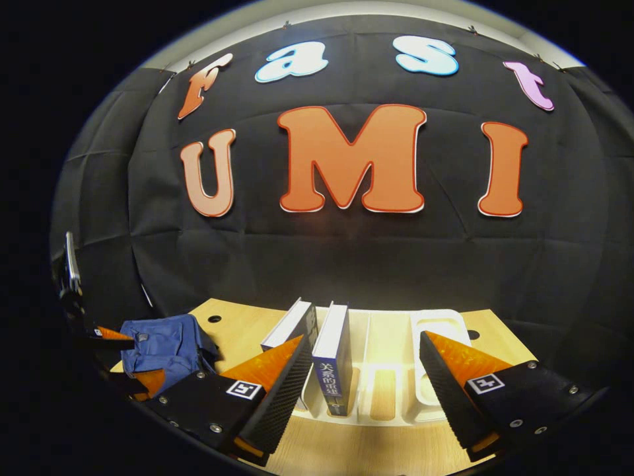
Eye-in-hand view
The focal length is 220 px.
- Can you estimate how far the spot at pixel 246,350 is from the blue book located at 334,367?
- Best guess: 39.9 centimetres.
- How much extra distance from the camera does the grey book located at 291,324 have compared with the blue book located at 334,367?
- 7.8 centimetres.
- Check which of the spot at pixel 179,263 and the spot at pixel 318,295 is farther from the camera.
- It's the spot at pixel 179,263.
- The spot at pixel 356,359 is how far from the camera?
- Close to 40.7 centimetres.
